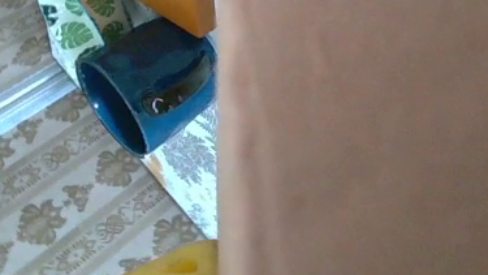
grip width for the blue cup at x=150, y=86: 0.081 metres
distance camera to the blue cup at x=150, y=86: 0.350 metres
